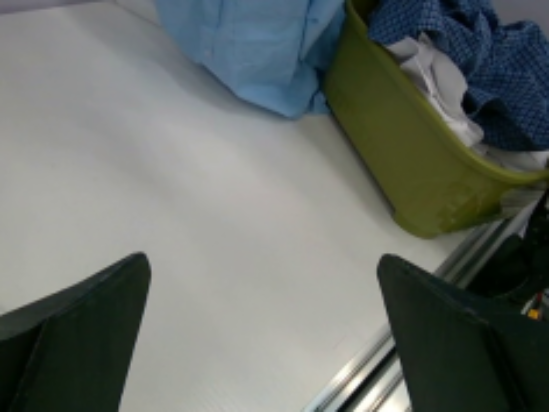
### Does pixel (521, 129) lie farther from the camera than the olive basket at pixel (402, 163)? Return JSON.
{"value": false}

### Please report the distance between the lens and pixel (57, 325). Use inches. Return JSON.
{"value_in": 3.2}

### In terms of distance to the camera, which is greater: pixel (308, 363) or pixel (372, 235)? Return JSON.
{"value": "pixel (372, 235)"}

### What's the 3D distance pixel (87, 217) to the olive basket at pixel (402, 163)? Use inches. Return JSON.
{"value_in": 15.4}

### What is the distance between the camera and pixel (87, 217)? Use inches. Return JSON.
{"value_in": 17.2}

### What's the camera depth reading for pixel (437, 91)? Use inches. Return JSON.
{"value_in": 18.2}

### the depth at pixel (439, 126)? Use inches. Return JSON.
{"value_in": 17.3}

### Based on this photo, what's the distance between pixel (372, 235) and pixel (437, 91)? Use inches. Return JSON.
{"value_in": 7.8}

